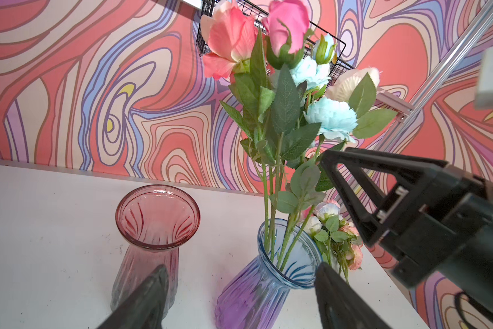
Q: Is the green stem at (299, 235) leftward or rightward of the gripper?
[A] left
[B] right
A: [B] right
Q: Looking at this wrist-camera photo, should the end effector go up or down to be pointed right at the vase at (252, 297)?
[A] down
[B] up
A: [A] down
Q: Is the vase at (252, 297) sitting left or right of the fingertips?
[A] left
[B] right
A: [B] right
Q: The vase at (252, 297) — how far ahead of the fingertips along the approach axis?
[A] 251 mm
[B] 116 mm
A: [B] 116 mm
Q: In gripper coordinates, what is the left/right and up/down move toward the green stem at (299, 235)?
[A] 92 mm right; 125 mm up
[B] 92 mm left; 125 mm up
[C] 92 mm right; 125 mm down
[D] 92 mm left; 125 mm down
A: [C] 92 mm right; 125 mm down
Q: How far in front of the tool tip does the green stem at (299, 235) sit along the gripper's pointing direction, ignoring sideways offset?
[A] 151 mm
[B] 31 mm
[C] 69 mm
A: [A] 151 mm
